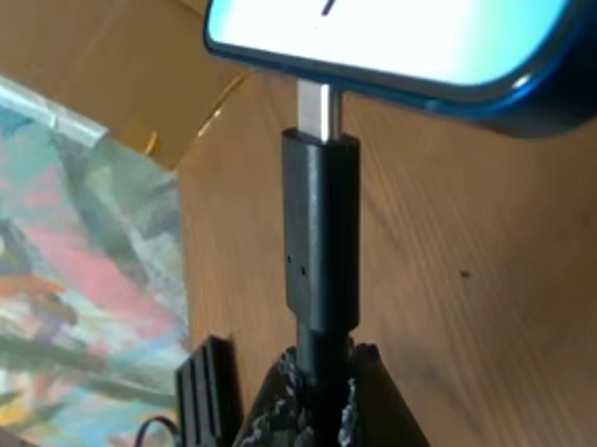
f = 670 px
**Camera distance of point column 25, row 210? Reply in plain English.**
Looks like 37.6 inches.

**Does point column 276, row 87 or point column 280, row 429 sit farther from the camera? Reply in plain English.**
Farther: point column 276, row 87

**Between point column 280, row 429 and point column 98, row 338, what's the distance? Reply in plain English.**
My estimate is 44.7 inches.

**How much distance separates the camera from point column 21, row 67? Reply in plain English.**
The depth is 31.2 inches.

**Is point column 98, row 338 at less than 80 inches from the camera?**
Yes

